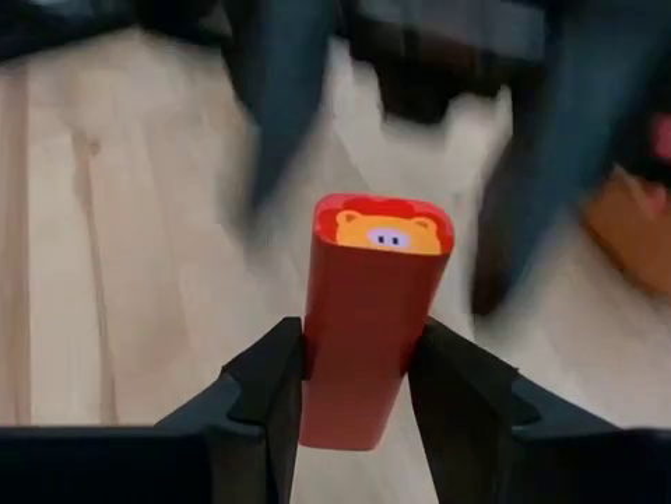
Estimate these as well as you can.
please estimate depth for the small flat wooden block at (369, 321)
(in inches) 3.4 inches.
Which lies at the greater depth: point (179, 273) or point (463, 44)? Point (179, 273).
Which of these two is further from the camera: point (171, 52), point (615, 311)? Point (171, 52).
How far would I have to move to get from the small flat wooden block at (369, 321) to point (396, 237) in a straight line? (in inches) 0.7 inches.
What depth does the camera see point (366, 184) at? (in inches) 12.5 inches.
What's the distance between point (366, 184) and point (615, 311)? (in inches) 6.6 inches.
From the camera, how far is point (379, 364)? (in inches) 3.8 inches.
